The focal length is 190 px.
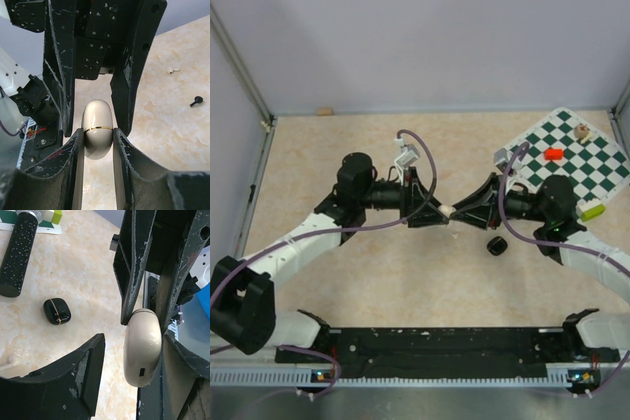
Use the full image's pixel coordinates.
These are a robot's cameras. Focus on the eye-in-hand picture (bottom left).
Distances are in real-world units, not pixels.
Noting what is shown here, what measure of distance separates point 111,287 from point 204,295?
40.2 cm

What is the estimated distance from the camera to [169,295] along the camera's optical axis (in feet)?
0.43

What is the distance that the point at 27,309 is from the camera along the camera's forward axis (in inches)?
14.42

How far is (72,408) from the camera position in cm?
7.7

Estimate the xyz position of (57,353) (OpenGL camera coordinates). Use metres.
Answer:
(-0.084, -0.069, -0.356)

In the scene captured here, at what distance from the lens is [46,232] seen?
1.546 ft

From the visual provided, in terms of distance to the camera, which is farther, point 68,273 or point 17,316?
point 68,273

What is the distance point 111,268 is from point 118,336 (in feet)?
0.66

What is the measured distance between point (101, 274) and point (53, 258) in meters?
0.12

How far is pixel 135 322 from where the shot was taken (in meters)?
0.12

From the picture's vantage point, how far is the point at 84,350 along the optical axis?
110 mm

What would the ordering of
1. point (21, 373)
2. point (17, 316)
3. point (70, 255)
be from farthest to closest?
point (70, 255)
point (17, 316)
point (21, 373)

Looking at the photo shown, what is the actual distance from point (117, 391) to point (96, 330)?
0.13 metres

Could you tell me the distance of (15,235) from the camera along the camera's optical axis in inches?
15.15

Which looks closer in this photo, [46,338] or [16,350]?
[16,350]

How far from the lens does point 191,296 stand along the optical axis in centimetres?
45.6

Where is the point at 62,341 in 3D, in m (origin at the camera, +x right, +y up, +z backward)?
(-0.078, -0.050, -0.370)
